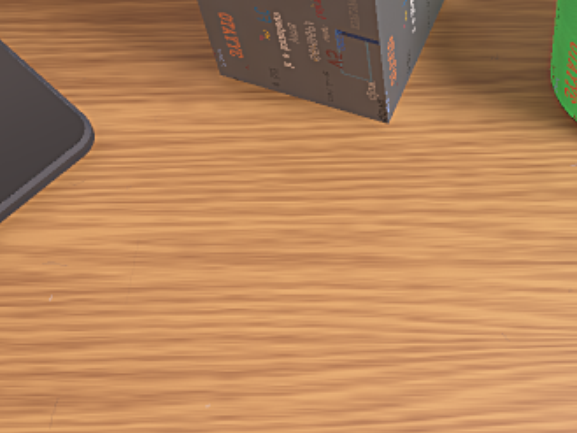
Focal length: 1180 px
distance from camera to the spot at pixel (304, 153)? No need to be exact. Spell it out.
Eighteen inches.
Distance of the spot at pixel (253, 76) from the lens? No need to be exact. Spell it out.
Eighteen inches.
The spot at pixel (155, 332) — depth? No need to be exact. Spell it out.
Seventeen inches.
